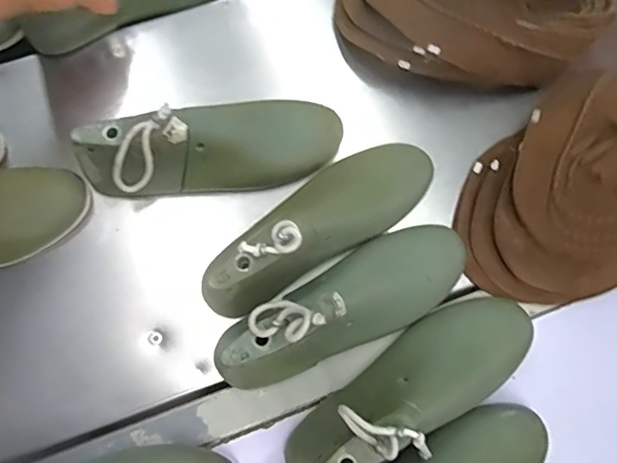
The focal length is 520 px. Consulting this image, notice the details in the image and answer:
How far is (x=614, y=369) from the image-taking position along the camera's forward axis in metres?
0.571

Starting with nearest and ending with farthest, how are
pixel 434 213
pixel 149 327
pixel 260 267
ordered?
1. pixel 260 267
2. pixel 149 327
3. pixel 434 213

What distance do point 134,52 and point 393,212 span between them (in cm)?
34.1

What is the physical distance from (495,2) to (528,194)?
0.624 feet

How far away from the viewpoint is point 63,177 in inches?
19.10

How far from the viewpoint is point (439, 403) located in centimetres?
43.8

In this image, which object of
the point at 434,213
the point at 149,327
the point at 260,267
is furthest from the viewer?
the point at 434,213

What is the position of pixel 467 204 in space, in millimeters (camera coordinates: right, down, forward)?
(159, -27, 539)

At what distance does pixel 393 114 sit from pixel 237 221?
207 millimetres

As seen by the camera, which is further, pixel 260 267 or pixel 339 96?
pixel 339 96

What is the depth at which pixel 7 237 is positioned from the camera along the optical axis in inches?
18.41

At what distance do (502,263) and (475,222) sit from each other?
0.047 metres

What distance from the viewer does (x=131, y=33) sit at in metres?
0.573

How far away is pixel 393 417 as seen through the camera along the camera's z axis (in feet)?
1.320

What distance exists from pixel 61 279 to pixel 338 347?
0.288 metres

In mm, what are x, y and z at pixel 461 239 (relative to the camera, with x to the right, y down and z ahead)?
(150, 8, 527)

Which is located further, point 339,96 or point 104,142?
point 339,96

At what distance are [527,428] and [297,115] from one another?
351mm

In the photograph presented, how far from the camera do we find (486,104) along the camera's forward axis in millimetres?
579

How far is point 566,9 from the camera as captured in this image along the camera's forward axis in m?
0.533

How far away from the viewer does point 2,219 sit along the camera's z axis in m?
0.463

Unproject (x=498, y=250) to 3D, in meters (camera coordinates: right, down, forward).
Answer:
(0.181, 0.019, 0.517)
